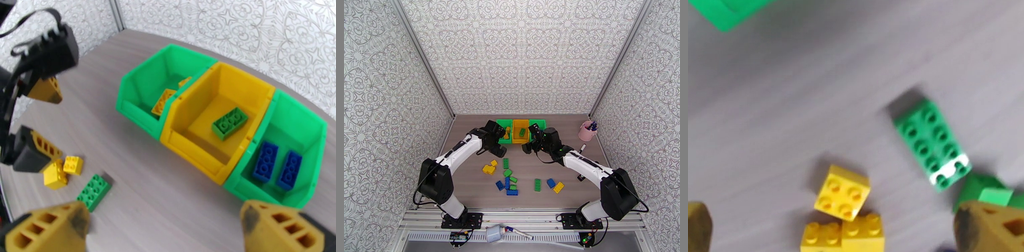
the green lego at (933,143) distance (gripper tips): 4.5 inches
